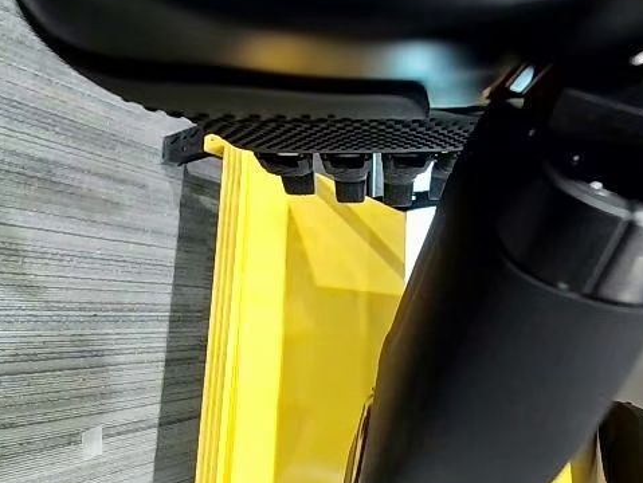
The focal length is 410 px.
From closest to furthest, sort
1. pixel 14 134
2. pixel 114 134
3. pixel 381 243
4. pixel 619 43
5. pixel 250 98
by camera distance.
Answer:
pixel 619 43
pixel 250 98
pixel 14 134
pixel 114 134
pixel 381 243

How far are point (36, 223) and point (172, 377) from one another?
28.6cm

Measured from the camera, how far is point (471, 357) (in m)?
0.060

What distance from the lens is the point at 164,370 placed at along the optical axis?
0.660 meters

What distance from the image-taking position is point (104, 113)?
61.2 cm

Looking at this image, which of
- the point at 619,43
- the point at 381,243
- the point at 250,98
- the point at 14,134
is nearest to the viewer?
the point at 619,43

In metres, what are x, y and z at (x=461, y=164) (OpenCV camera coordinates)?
(0.022, -0.012, 0.061)

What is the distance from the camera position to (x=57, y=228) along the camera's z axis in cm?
56.8

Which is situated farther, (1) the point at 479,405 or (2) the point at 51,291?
(2) the point at 51,291

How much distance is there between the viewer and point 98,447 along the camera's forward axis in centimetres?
59.1

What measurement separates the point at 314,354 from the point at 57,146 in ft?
1.473

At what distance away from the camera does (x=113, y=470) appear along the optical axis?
1.977 feet

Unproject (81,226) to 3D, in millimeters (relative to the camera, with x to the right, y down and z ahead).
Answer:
(-313, -21, 587)

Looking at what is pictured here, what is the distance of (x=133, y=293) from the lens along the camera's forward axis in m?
0.633

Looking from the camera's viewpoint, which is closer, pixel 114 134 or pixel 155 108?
pixel 155 108

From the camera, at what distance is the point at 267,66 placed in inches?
2.33

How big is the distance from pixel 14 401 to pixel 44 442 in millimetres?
65

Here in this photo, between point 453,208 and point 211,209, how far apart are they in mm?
707

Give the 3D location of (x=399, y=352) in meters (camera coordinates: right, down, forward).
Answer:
(0.014, 0.020, 0.073)

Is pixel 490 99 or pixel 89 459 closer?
pixel 490 99

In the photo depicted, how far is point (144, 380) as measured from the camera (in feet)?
2.092

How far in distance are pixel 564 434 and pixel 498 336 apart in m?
0.022

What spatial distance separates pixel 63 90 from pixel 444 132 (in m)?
0.631
